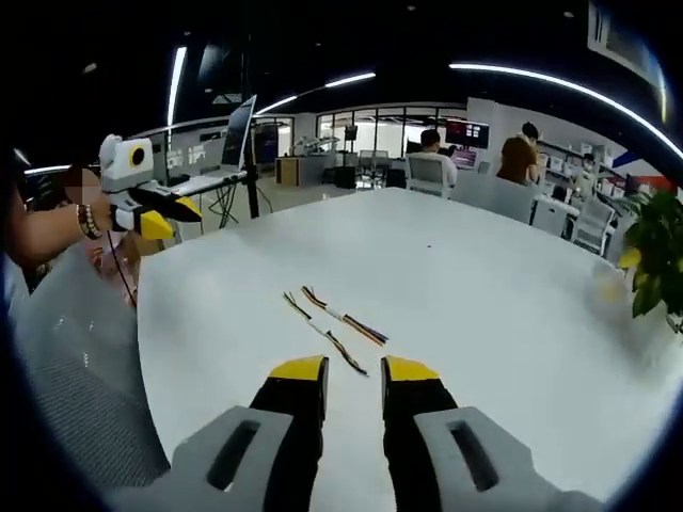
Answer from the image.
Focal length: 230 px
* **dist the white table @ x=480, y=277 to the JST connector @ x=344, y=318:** 28.8 cm
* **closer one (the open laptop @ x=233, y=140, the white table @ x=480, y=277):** the white table
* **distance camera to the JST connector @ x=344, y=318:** 29.5 cm
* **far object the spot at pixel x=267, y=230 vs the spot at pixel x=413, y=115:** the spot at pixel x=413, y=115
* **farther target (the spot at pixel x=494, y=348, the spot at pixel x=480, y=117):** the spot at pixel x=480, y=117
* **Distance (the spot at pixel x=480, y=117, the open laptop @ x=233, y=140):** 558.1 cm
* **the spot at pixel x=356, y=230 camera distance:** 58.7 cm
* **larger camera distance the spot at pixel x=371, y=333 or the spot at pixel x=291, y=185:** the spot at pixel x=291, y=185
